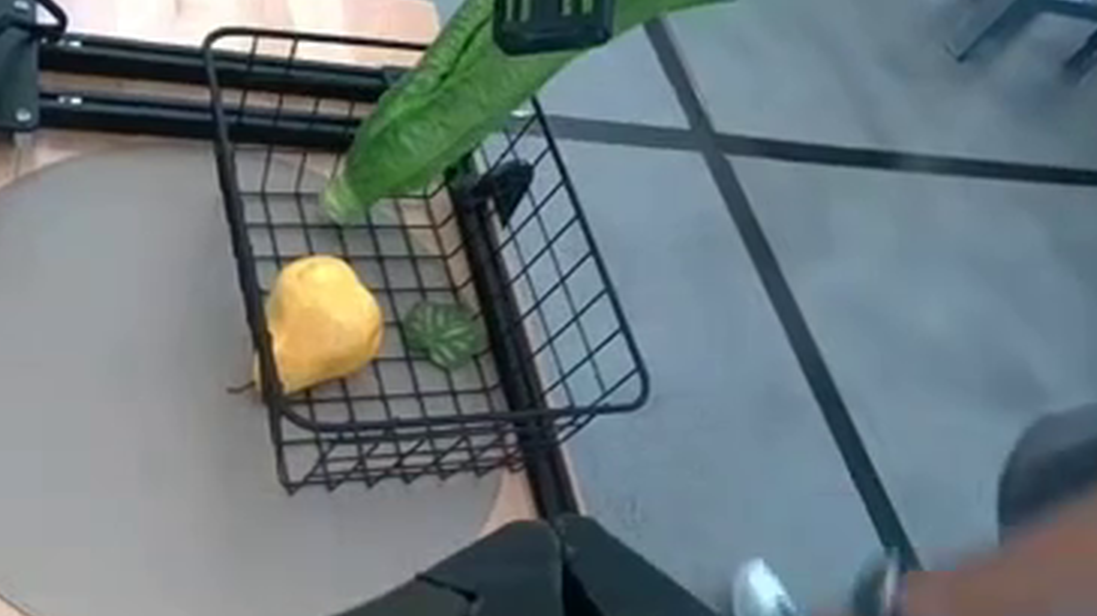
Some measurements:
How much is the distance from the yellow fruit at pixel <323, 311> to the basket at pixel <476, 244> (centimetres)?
Best guess: 19.4 cm.

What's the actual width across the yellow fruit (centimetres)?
Somewhere near 6.6 cm.

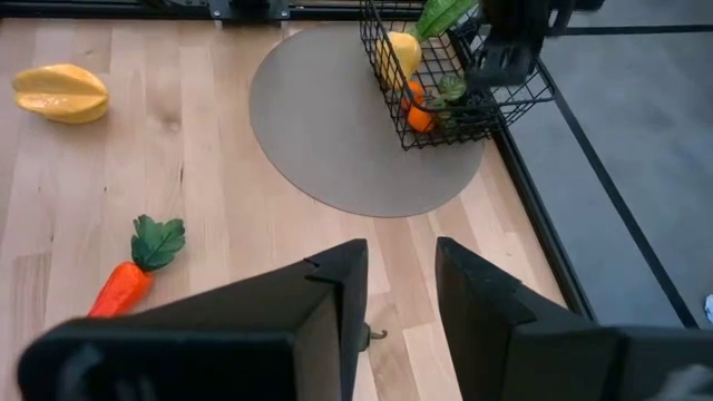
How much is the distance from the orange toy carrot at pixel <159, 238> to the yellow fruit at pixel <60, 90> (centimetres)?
Best guess: 23.5 cm.

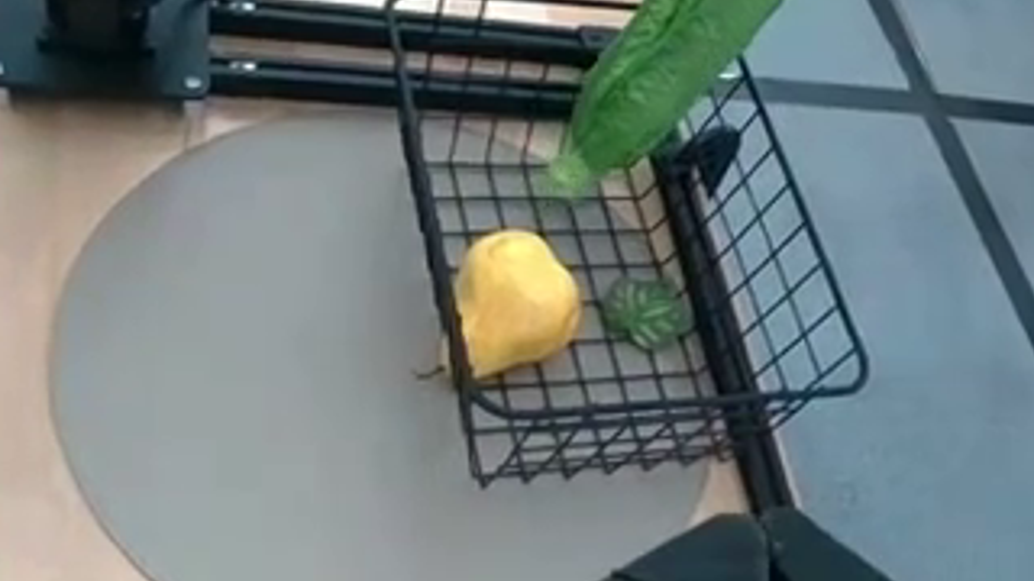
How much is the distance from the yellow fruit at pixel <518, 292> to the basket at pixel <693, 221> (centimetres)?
Best guess: 19.5 cm.

